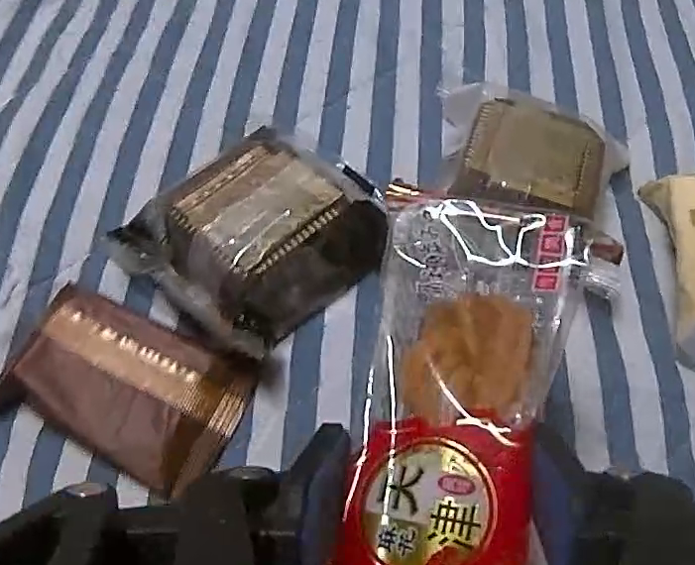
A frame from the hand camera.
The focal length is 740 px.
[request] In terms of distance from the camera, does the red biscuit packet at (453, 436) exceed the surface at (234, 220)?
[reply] No.
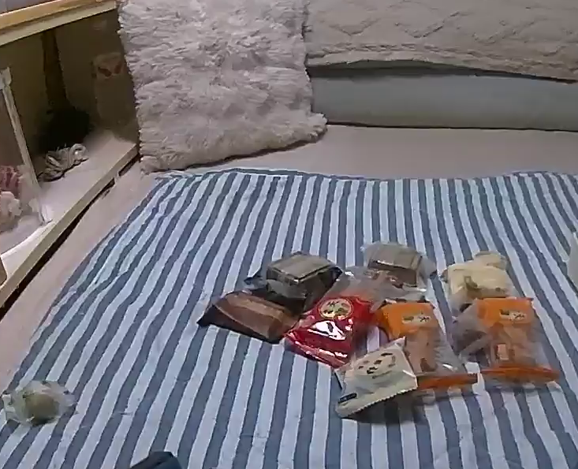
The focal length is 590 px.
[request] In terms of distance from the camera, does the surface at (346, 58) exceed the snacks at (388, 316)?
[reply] Yes.
